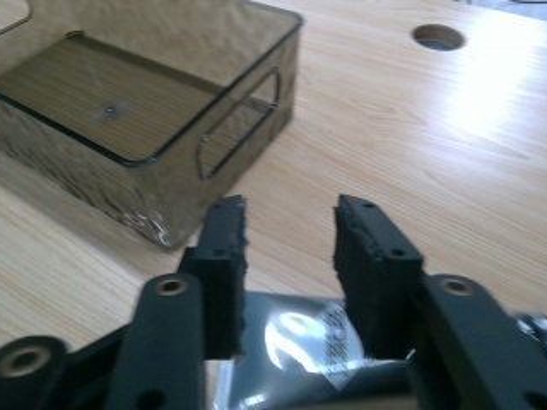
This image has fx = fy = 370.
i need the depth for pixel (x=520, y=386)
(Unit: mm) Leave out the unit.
49

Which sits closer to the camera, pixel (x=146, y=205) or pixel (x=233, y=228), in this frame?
pixel (x=233, y=228)

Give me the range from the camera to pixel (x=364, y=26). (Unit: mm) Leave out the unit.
373

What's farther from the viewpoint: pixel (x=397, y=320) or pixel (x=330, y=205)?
pixel (x=330, y=205)

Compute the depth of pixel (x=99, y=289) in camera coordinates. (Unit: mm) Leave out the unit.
202

